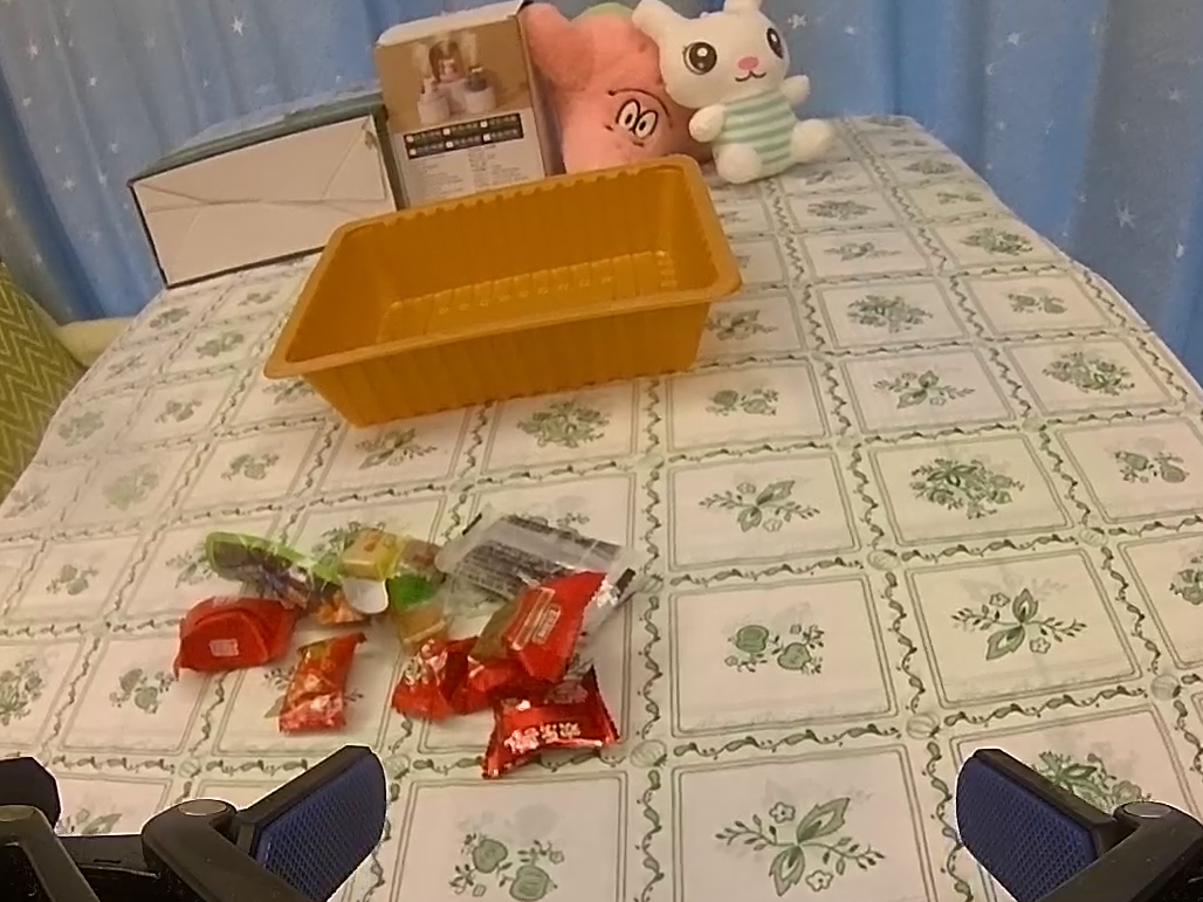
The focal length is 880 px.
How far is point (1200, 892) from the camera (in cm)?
7.5
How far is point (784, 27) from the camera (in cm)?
81.1
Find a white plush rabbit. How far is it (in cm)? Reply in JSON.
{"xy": [722, 61], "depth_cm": 65.4}
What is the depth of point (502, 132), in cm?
71.1
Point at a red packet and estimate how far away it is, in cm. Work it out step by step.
Position in the image: (566, 716)
Opposite edges: (488, 746), (605, 705)
Apparent size = sqrt((605 - 488)**2 + (746 - 705)**2) = 124 px
Real size ~ 4.7 cm
Distance = focal length * real size / apparent size = 880 * 4.7 / 124 = 33.4 cm
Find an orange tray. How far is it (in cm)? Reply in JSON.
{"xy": [554, 283], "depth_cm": 60.8}
